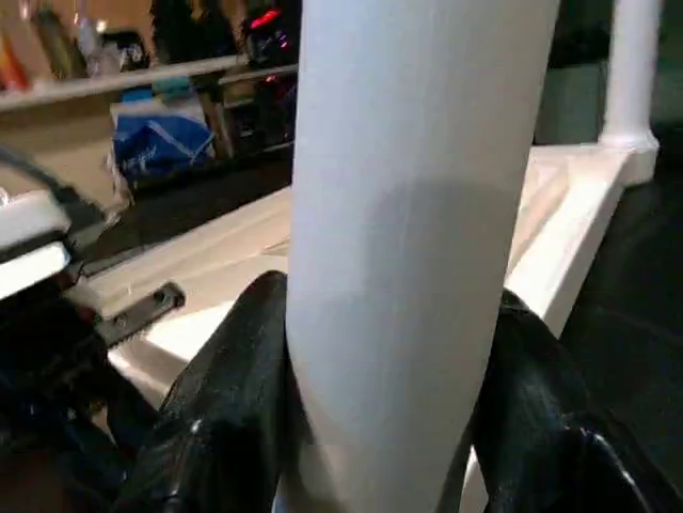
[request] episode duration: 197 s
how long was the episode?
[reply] 197 s
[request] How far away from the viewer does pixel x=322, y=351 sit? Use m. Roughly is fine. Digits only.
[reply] 0.07
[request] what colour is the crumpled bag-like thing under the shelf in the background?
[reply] It's mostly blue with some white.
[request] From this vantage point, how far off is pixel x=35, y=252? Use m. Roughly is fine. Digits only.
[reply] 0.16
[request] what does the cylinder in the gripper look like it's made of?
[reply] Smooth plastic, by the look of it
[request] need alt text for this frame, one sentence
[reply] Dark gripper fingers hold a thick pale cylinder in front of a white frame with another upright post, with a cluttered shelf behind.
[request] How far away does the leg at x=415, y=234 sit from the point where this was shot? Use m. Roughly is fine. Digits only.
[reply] 0.06
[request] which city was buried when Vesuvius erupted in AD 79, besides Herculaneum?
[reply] Pompeii was buried in that eruption.
